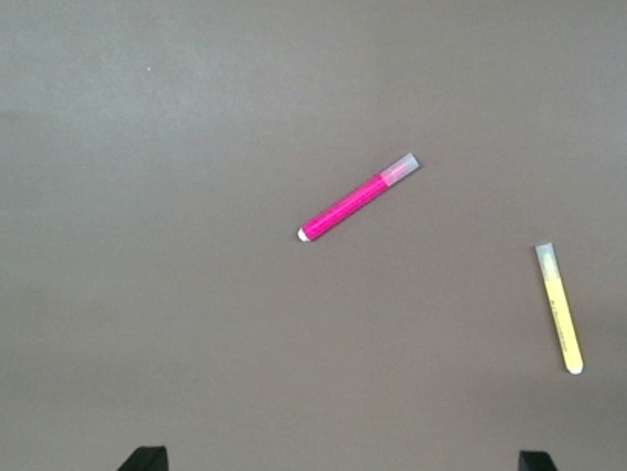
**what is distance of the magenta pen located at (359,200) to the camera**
57.4 centimeters

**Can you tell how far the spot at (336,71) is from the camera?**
57.2 centimeters

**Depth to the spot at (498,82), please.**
55.0 centimeters

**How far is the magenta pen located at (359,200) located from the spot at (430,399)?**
21.4 centimeters

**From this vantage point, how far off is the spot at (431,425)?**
59.2 centimeters

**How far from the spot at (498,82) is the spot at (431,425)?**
34.8 centimeters

